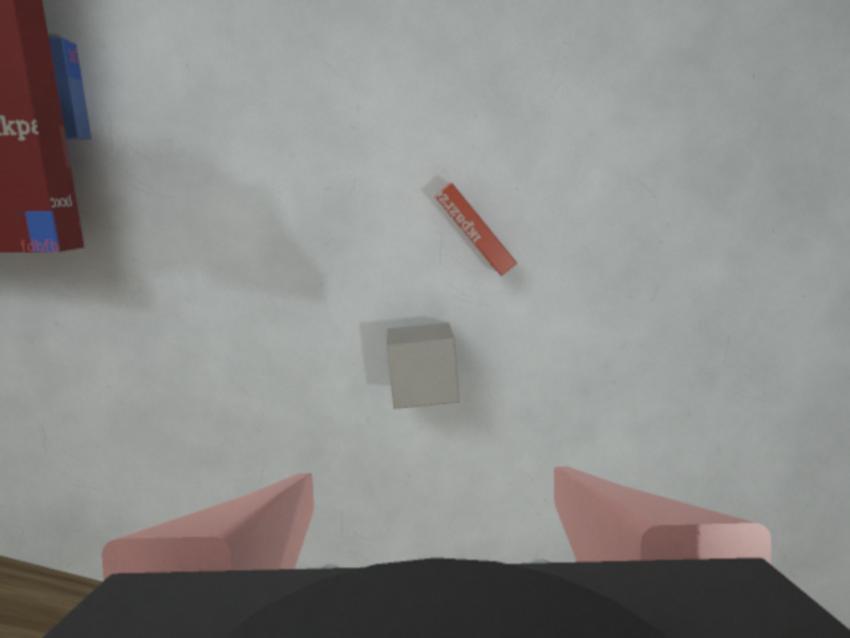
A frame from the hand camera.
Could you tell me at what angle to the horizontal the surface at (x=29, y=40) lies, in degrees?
about 82 degrees
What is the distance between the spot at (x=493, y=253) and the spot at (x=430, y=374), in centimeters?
about 7.5 centimeters
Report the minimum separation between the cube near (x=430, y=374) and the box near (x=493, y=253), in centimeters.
about 4.1 centimeters
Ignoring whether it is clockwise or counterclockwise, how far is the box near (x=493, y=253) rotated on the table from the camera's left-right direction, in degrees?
about 50 degrees
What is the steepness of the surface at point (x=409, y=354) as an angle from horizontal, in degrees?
about 0 degrees
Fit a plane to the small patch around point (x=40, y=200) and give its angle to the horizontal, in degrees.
about 8 degrees
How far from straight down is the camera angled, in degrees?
about 14 degrees
